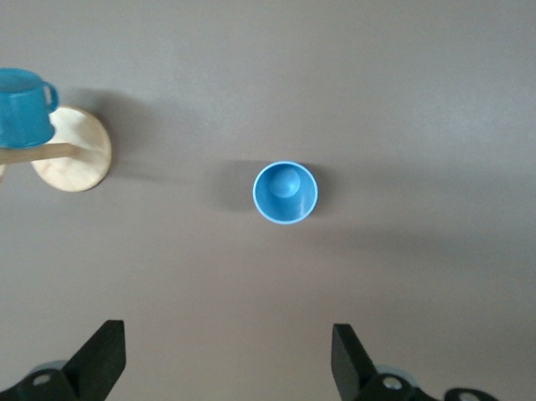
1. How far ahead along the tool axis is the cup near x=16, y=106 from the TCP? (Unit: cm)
23.9 cm or so.
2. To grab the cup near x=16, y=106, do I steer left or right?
I'd say left.
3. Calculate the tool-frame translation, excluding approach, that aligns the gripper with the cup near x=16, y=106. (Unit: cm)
Move the gripper 25.1 cm left and 15.7 cm up.
